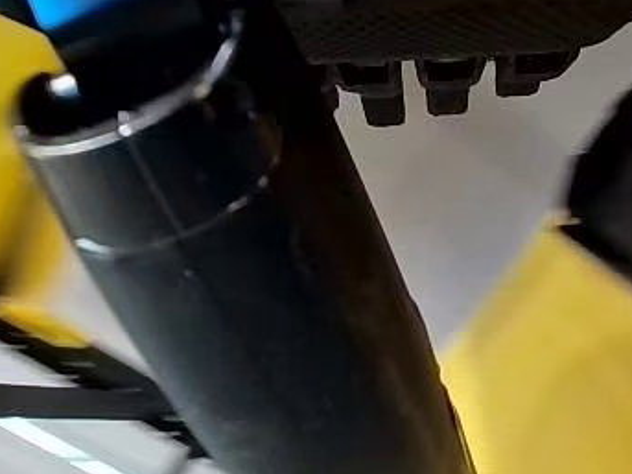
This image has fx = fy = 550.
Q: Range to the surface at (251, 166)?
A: around 54 mm
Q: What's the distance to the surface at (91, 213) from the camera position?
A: around 56 mm
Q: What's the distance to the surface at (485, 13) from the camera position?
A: around 66 mm
